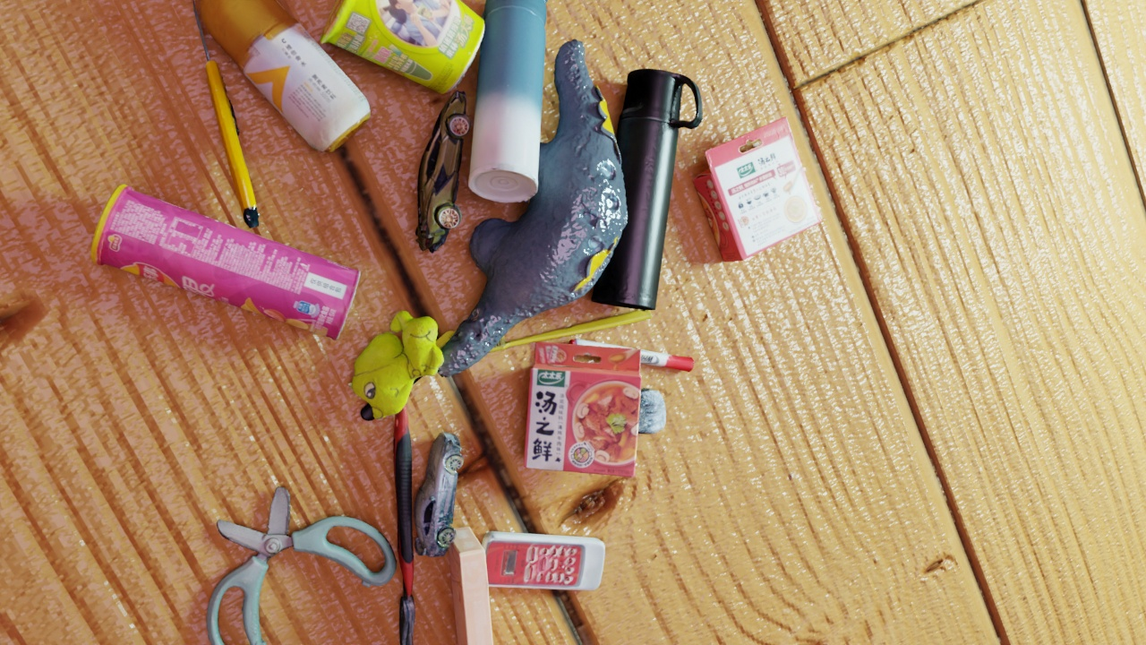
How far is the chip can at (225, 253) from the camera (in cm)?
72.8
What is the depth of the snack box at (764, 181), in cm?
91.7
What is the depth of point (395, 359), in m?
0.77
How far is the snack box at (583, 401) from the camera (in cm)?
83.5
